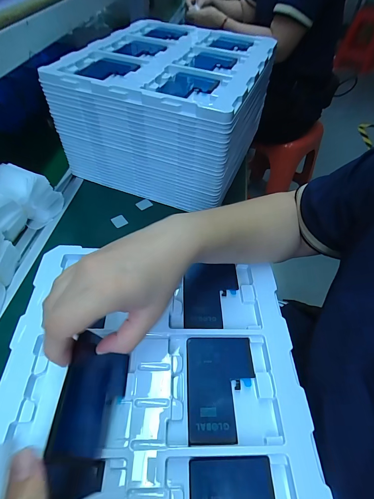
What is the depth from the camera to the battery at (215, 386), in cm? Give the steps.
Edges: (220, 338), (220, 444)
True size across the line of sight ≈ 10.2 cm
Size in pixels = 444 − 338 = 106 px
Focal length ≈ 270 px
Distance = focal length × true size / size in pixels = 270 × 10.2 / 106 = 26.0 cm
